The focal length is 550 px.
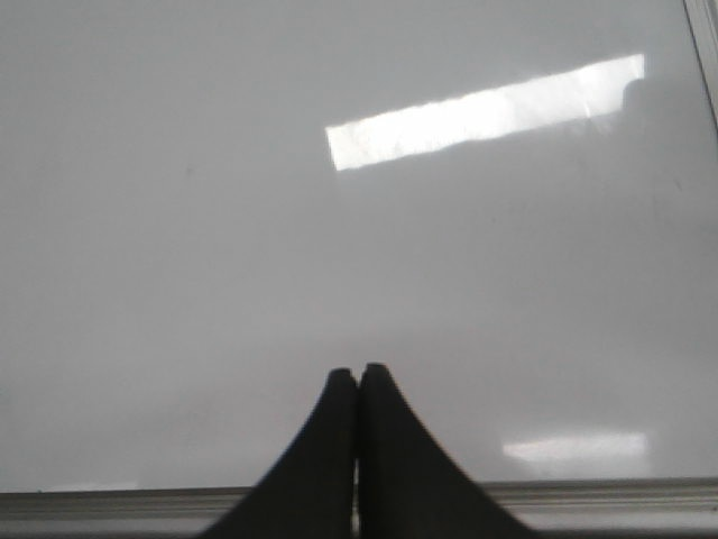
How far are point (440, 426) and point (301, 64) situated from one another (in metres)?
0.189

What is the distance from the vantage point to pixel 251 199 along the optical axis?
0.270 metres

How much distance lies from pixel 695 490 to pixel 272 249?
0.196m

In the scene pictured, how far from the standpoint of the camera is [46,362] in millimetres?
269

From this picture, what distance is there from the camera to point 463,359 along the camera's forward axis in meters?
0.231

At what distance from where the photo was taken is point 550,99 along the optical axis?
0.835 ft

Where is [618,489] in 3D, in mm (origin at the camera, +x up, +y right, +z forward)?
(-86, 95, 207)

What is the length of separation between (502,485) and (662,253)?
0.115 m

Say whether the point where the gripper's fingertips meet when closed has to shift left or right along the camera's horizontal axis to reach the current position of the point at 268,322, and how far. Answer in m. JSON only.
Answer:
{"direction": "left", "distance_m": 0.044}

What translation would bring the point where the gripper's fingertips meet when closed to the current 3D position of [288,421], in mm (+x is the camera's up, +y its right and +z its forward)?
(-39, -33, 122)

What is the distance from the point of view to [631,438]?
0.211m

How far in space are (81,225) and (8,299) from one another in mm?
52

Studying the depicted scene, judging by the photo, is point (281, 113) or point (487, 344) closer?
point (487, 344)

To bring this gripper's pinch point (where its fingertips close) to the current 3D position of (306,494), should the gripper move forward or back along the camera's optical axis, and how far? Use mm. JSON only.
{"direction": "back", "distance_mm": 47}

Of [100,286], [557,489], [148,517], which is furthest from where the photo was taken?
[100,286]

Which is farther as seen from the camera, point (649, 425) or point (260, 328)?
point (260, 328)

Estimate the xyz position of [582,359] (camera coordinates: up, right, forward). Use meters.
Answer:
(-0.041, 0.088, 0.222)

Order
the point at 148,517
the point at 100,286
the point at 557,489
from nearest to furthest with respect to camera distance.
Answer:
the point at 557,489 → the point at 148,517 → the point at 100,286

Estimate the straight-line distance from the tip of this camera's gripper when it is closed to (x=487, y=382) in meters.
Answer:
0.122

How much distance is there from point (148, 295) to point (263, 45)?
0.142 meters

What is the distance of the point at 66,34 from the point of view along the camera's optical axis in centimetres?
32.0

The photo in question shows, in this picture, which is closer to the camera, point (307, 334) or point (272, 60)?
point (307, 334)

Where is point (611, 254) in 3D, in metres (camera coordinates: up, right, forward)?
(0.001, 0.104, 0.232)

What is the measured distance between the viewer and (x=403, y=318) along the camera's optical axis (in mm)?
241

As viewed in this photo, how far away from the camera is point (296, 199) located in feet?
0.872

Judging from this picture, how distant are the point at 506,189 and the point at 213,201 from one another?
14.1 centimetres

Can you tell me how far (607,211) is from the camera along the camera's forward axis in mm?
236
